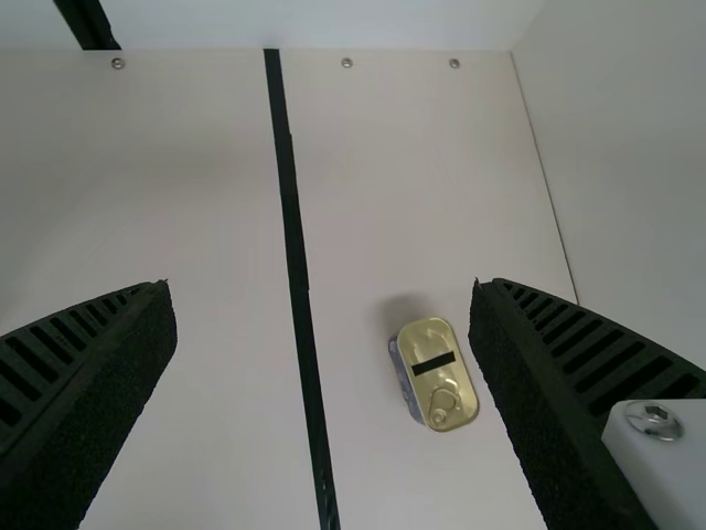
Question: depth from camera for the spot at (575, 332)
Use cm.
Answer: approximately 8.6 centimeters

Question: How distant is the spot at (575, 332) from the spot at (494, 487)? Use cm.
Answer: approximately 40.3 centimeters

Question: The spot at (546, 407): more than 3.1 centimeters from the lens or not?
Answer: yes

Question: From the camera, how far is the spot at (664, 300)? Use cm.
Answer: approximately 38.9 centimeters

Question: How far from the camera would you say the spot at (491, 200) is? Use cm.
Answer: approximately 50.7 centimeters

